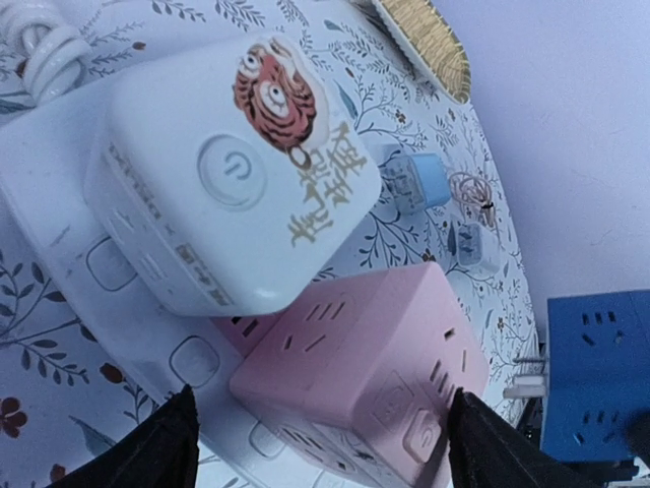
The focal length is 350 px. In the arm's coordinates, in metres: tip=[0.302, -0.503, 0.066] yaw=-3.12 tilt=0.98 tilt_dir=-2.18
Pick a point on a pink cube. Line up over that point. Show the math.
Pink cube: pixel (366, 355)
Going straight down, the gripper lands at: (322, 414)
Gap right in the image ≈ -0.004 m
Gap up in the image ≈ 0.019 m
Image right, in the arm's axes = (cos(yaw), sin(yaw)) = (cos(-3.12), sin(-3.12)) = (-1.000, -0.022)
Image up, in the arm's axes = (-sin(yaw), cos(yaw)) = (0.022, -1.000)
Move = gap right · image right + gap up · image up = -0.004 · (-1.000, -0.022) + 0.019 · (0.022, -1.000) = (0.004, -0.019) m
Goal = tip + move = (0.302, -0.503) + (0.004, -0.019) = (0.306, -0.522) m
Distance to move = √(0.004² + (-0.019)²) = 0.019 m
Lined up before moving (within 0.02 m)? 0.019 < 0.02, so yes
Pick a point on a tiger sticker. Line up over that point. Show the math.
Tiger sticker: pixel (274, 99)
Going straight down, the gripper lands at: (322, 414)
Gap right in the image ≈ -0.037 m
Gap up in the image ≈ 0.073 m
Image right, in the arm's axes = (cos(yaw), sin(yaw)) = (cos(-3.12), sin(-3.12)) = (-1.000, -0.022)
Image up, in the arm's axes = (-sin(yaw), cos(yaw)) = (0.022, -1.000)
Move = gap right · image right + gap up · image up = -0.037 · (-1.000, -0.022) + 0.073 · (0.022, -1.000) = (0.039, -0.072) m
Goal = tip + move = (0.302, -0.503) + (0.039, -0.072) = (0.341, -0.575) m
Distance to move = √(0.039² + (-0.072)²) = 0.082 m
Lined up before moving (within 0.02 m)? 0.082 ≥ 0.02, so no
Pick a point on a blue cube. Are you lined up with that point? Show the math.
Blue cube: pixel (598, 366)
Going straight down, the gripper lands at: (322, 414)
Gap right in the image ≈ 0.077 m
Gap up in the image ≈ 0.004 m
Image right, in the arm's axes = (cos(yaw), sin(yaw)) = (cos(-3.12), sin(-3.12)) = (-1.000, -0.022)
Image up, in the arm's axes = (-sin(yaw), cos(yaw)) = (0.022, -1.000)
Move = gap right · image right + gap up · image up = 0.077 · (-1.000, -0.022) + 0.004 · (0.022, -1.000) = (-0.077, -0.006) m
Goal = tip + move = (0.302, -0.503) + (-0.077, -0.006) = (0.225, -0.509) m
Distance to move = √((-0.077)² + (-0.006)²) = 0.077 m
Lined up (within 0.02 m)? 0.077 ≥ 0.02, so no
